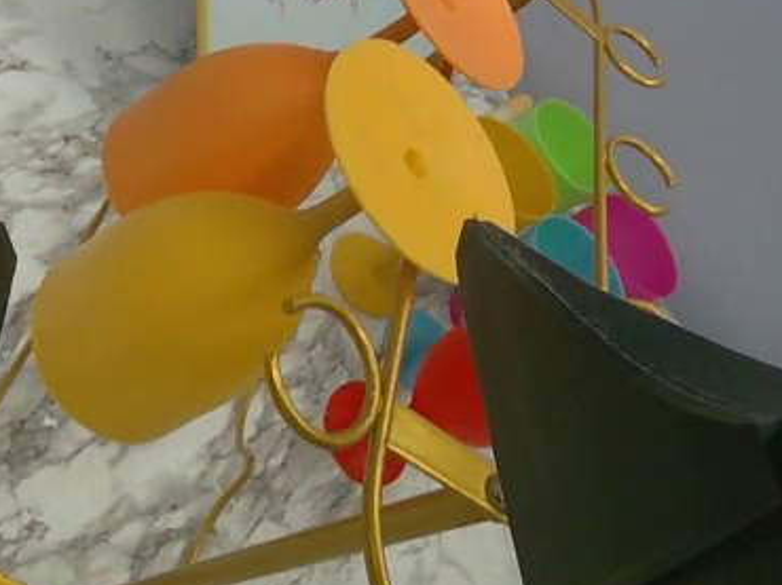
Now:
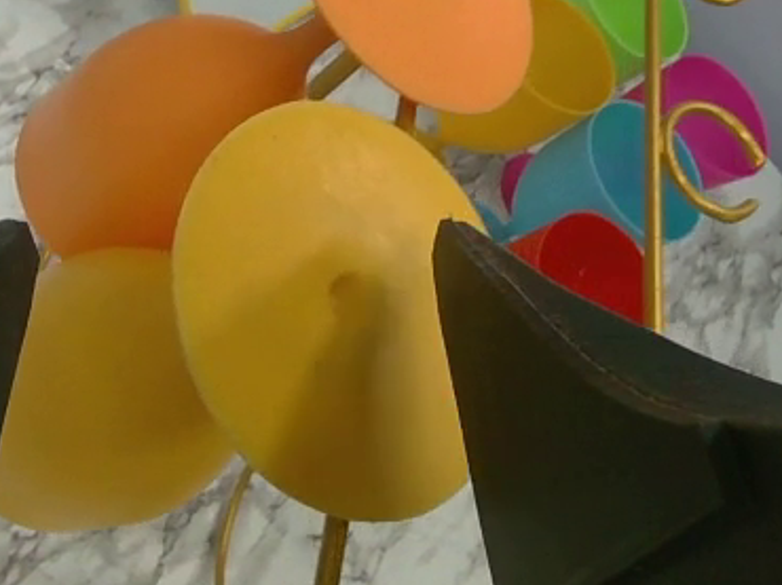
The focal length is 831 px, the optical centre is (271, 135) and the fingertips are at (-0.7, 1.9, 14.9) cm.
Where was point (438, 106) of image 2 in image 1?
[463, 77]
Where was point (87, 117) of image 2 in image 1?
[171, 115]
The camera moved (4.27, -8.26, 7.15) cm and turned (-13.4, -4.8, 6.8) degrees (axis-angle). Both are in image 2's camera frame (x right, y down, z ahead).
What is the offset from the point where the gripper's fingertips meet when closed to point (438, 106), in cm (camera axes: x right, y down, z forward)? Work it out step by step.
In image 1: (463, 77)
Lens distortion: small
With the camera's turn undone = (463, 77) rotated by (13.4, 4.8, -6.8) degrees = (529, -158)
Parallax in y = -158 - 106 = -264 px
Pixels from centre = -158 - 135 = -293 px
Depth = (focal length · move down - pixels from centre · move ahead) / parallax = (831 · (-8.26) - (-293) · 7.15) / (-264) = (-6864.06 - (-2094.95)) / (-264) = -4769.11 / (-264) = 18.1 cm
Right of the camera = (x - centre x) · depth / focal length = (438 - 271) · 18.1 / 831 = 3.6 cm
Down from the camera = (y - centre y) · depth / focal length = (106 - 135) · 18.1 / 831 = -0.6 cm
From the fingertips = (right, down, depth) - fingertips = (3.6, -0.6, 18.1) - (-0.7, 1.9, 14.9) = (4.3, -2.5, 3.2) cm
If I closed now, would that point be between the fingertips? no
